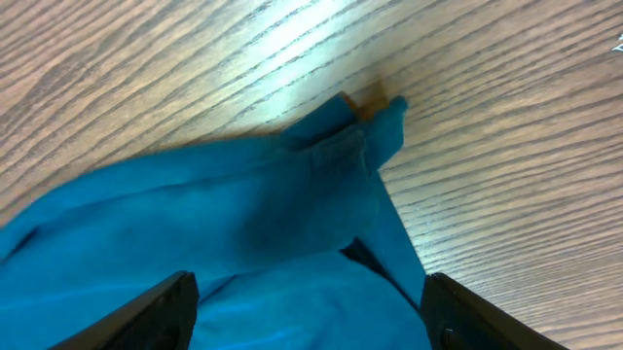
What depth would a depth sensor at the camera report for the blue cloth at (240, 210)?
Answer: 20.0 centimeters, roughly.
Does the end effector have to travel left to line up with the blue cloth at (240, 210)? True or false?
Answer: True.
